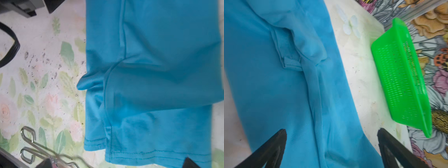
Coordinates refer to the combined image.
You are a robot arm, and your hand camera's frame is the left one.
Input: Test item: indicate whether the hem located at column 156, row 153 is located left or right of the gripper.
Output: Right
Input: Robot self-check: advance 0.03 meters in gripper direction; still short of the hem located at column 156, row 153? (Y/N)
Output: Y
